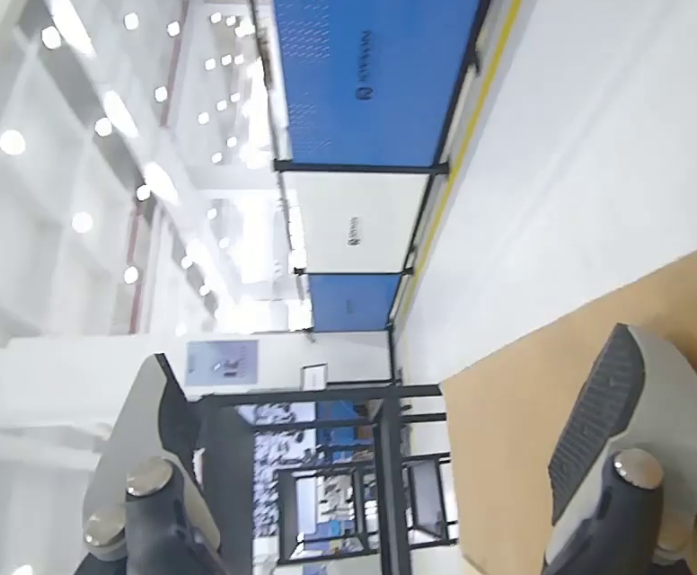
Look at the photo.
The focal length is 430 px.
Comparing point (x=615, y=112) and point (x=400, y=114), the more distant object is point (x=400, y=114).
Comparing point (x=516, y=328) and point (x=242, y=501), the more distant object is point (x=516, y=328).
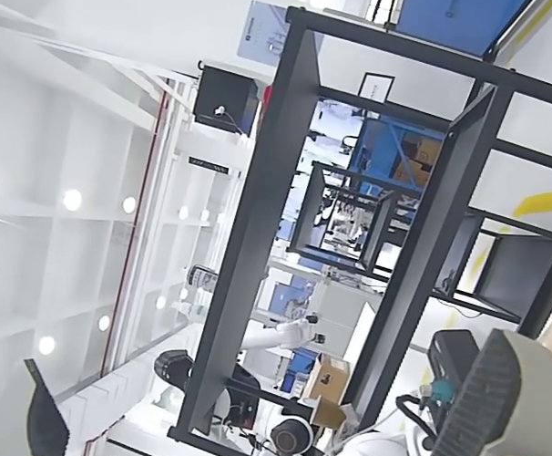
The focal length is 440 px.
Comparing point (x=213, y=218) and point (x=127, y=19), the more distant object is point (x=213, y=218).
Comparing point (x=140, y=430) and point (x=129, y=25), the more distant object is point (x=140, y=430).
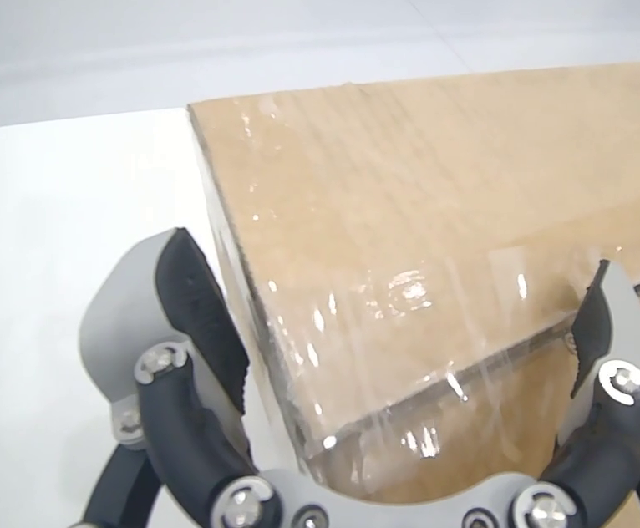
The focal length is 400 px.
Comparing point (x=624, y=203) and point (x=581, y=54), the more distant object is point (x=581, y=54).
